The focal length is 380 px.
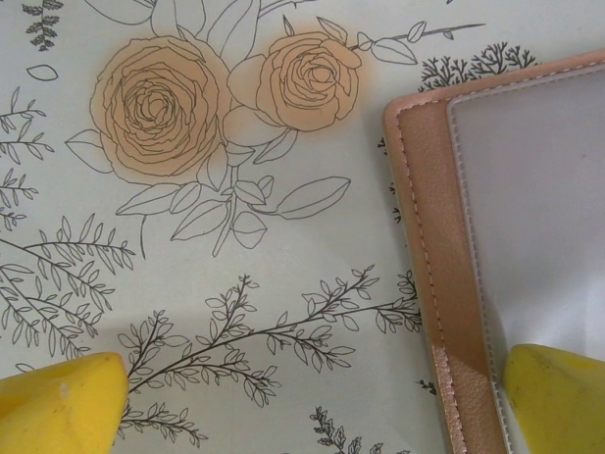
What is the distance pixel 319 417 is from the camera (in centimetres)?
10.1

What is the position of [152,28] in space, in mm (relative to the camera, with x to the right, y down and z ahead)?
(-41, -54, 104)

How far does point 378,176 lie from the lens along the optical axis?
98 millimetres

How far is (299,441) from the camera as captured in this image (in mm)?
102

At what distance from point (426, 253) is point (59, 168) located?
103 millimetres

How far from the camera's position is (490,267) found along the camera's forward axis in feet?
0.313

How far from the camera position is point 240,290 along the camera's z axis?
10.3 centimetres

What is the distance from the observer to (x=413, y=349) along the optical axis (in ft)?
0.322

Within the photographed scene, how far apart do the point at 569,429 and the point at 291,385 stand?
0.062 meters

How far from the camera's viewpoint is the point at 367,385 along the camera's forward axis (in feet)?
0.327

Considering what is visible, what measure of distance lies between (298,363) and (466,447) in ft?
0.156

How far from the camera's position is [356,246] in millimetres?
99

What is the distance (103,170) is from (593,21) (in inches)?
5.21

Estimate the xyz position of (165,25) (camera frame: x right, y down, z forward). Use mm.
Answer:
(-37, -55, 104)

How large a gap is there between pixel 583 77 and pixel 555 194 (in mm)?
29

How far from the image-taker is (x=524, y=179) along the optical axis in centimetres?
9.4

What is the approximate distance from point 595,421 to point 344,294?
55mm

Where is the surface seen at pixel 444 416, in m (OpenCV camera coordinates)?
(0.036, 0.048, 0.096)
